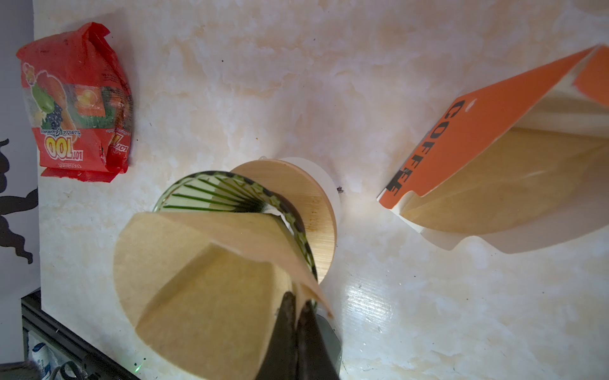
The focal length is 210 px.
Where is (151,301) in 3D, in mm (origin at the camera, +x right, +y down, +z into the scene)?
(-73, 58, 109)

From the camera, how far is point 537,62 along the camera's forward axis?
17.2 centimetres

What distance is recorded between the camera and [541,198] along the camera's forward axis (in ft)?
0.381

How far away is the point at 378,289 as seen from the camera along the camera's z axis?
0.233 m

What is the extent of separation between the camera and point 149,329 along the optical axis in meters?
0.106

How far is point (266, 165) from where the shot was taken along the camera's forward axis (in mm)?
148

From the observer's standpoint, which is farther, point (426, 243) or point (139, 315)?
point (426, 243)

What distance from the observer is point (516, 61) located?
0.176 metres

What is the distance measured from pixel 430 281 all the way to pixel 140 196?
39.3 cm

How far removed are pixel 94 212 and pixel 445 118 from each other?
20.01 inches

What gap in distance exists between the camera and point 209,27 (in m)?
0.254

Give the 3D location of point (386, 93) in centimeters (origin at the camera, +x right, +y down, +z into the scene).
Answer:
(8.8, -7.9, 20.7)

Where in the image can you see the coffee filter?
(197, 276)

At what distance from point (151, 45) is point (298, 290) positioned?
34.4 centimetres

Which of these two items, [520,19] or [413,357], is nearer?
[520,19]

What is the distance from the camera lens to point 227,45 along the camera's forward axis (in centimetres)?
24.9

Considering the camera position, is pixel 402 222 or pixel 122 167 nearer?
pixel 402 222

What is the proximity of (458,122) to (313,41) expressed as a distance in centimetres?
15.3
